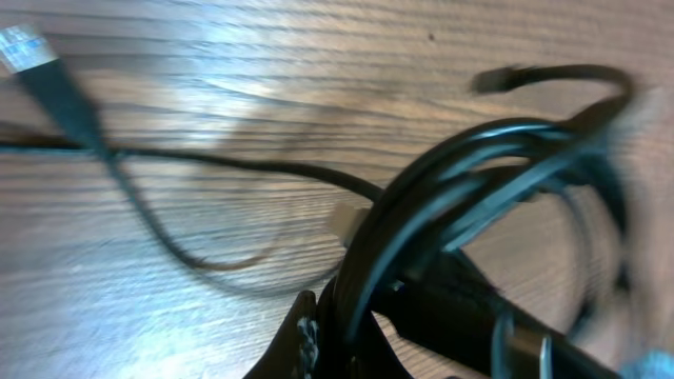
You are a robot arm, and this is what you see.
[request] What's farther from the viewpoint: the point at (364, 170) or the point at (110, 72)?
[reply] the point at (364, 170)
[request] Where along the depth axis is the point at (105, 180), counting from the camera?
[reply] approximately 0.144 m
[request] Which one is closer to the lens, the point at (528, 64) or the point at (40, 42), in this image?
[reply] the point at (40, 42)
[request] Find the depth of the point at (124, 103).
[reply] approximately 0.140 m
